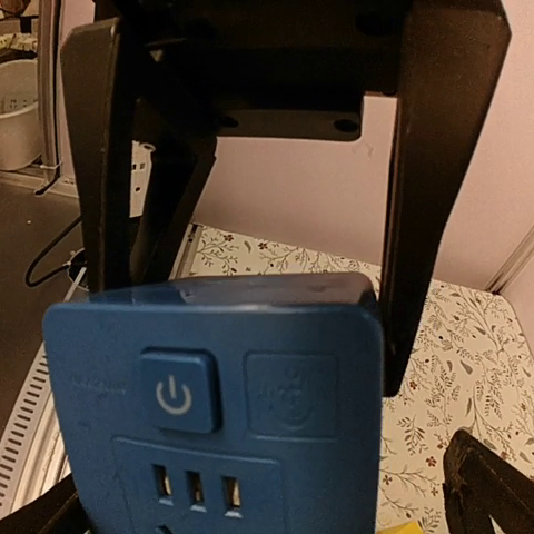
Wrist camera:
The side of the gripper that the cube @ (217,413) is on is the left.
